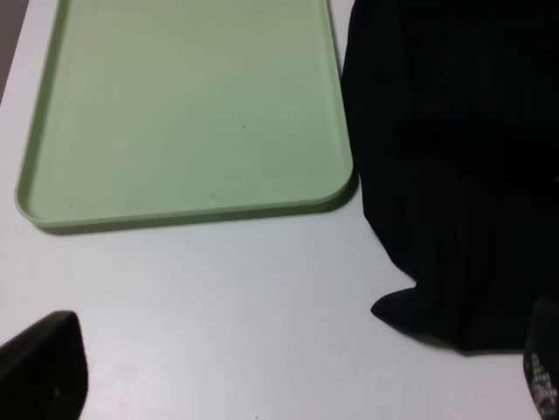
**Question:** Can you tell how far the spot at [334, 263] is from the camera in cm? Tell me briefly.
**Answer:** Depth: 37.8cm.

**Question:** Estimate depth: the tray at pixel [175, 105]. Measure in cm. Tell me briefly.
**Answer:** The camera is 46.3cm from the tray at pixel [175, 105].

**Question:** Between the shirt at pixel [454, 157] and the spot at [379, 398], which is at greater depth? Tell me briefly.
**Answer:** I think the shirt at pixel [454, 157].

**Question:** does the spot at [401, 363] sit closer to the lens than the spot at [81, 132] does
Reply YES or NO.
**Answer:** YES.

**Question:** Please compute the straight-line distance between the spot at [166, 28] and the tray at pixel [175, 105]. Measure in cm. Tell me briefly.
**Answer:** The distance is about 10.1cm.

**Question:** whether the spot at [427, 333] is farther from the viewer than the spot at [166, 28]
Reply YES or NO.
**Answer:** NO.

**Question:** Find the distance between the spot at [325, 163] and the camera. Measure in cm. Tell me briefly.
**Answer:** Maybe 42.2cm.

